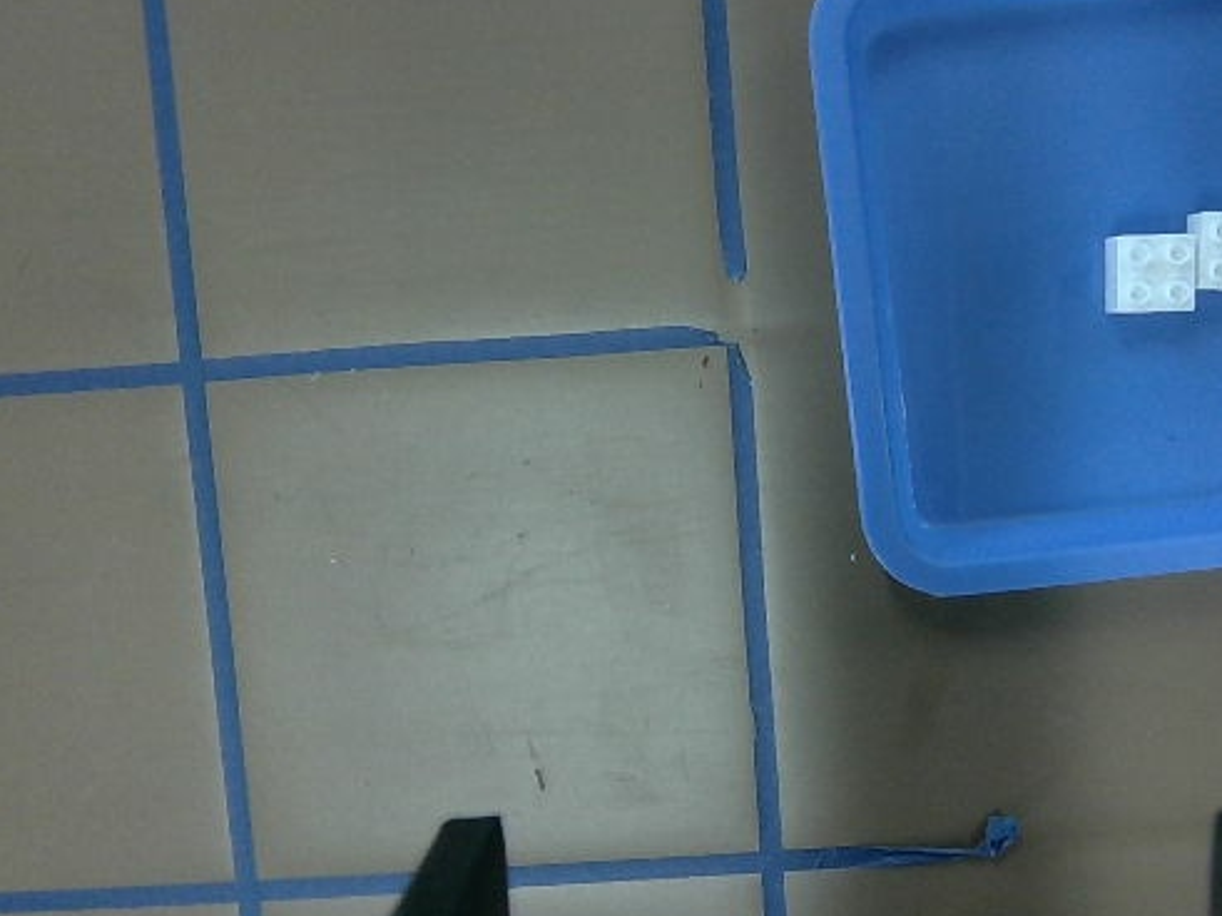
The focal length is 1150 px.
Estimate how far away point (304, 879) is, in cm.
52.8
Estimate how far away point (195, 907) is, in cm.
52.9
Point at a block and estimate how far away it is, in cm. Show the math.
Location: (1148, 265)
Edges: (1106, 273), (1195, 273)
Apparent size = 1195 − 1106 = 89 px
Real size ≈ 3.6 cm
Distance from the camera = focal length × real size / apparent size = 1150 × 3.6 / 89 = 46.5 cm
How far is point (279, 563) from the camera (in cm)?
51.5
